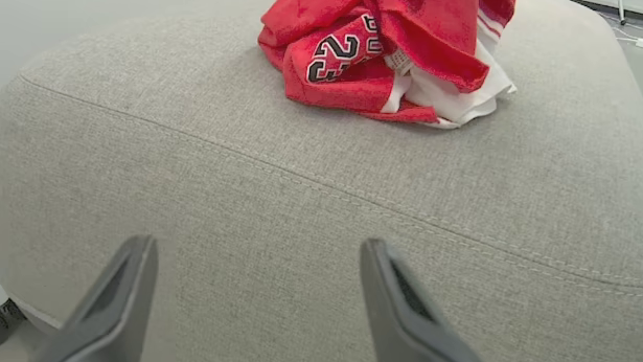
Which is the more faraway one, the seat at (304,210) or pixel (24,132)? Pixel (24,132)
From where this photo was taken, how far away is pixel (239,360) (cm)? Approximately 35.0 centimetres
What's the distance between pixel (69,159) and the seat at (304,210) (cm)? Approximately 18.3 centimetres
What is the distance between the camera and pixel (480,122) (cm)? Approximately 37.2 centimetres
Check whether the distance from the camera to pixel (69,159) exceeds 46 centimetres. No
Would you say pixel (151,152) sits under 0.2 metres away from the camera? No
